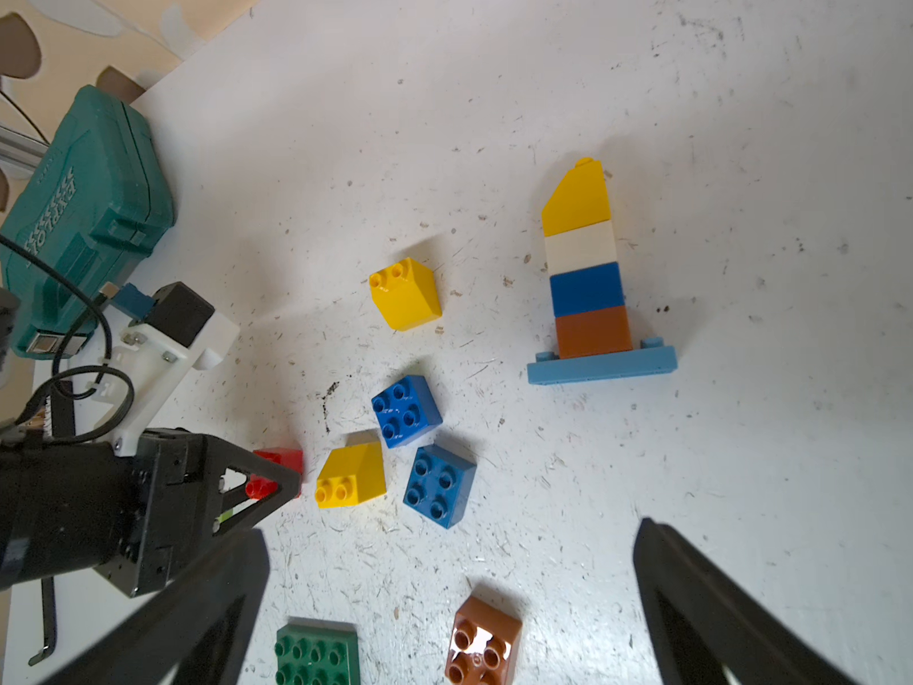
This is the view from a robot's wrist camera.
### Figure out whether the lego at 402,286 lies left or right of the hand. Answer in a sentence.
To bring the tool in line with the lego at 402,286, nudge it left.

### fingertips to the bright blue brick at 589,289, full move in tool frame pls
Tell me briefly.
It's 6.7 centimeters right, 2.5 centimeters up and 11.0 centimeters forward.

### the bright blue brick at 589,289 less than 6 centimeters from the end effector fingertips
No.

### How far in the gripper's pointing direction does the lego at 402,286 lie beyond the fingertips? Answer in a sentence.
The fingertips would draw level with the lego at 402,286 after a forward move of 15.7 centimeters.

